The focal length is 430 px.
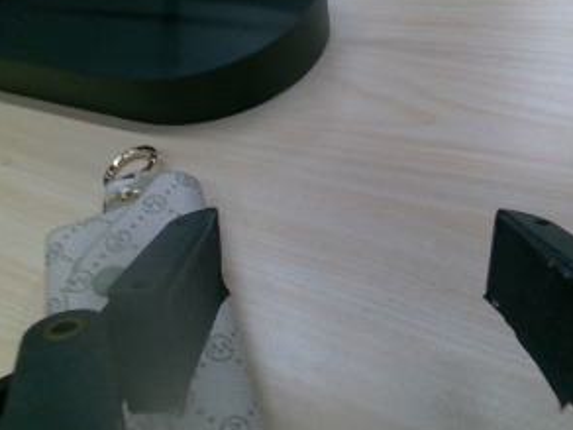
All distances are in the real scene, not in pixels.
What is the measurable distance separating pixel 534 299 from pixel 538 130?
13.5 cm

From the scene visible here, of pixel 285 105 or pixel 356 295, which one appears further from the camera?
pixel 285 105

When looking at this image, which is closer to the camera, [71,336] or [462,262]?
[71,336]

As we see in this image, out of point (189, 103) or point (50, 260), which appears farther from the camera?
point (189, 103)

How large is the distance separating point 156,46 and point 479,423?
263mm

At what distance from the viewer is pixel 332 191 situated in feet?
0.604

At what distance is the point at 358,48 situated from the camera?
0.783ft

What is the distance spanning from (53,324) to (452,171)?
157 millimetres

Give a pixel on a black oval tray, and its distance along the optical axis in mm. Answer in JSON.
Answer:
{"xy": [138, 42], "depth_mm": 278}

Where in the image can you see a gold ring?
(130, 161)

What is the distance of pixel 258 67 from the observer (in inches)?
8.19

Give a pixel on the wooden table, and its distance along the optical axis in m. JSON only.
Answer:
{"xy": [509, 101], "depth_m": 0.195}

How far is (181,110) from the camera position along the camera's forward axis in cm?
21.8

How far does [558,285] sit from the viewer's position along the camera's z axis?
0.230ft

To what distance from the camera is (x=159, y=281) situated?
0.245 ft

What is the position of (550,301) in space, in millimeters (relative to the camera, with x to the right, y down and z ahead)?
(47, 15, 72)

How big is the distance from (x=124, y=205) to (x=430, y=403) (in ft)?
0.440

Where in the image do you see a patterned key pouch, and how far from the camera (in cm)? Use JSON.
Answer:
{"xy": [87, 260], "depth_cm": 15.1}

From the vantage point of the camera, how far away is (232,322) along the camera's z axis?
13.9 cm

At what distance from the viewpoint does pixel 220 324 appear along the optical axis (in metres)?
0.135

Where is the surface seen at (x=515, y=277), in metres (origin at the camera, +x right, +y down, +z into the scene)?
(0.047, 0.013, 0.085)
